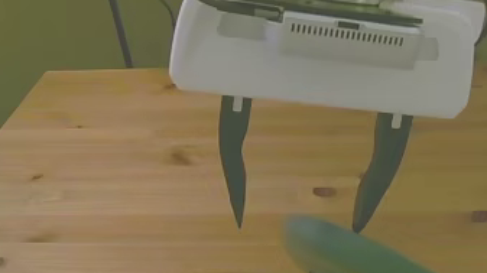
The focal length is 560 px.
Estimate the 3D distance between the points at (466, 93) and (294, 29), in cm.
12.3
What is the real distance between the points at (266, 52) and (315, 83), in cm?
3.8
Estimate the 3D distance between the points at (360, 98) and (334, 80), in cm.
2.2
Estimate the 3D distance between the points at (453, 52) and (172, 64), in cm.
18.1
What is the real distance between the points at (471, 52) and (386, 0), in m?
0.067
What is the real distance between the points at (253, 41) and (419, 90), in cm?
11.4
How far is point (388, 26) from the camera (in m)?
0.360
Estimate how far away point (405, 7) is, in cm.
35.5
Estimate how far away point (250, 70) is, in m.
0.359
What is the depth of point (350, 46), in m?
0.360
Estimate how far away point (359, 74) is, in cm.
36.5
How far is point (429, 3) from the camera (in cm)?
35.6
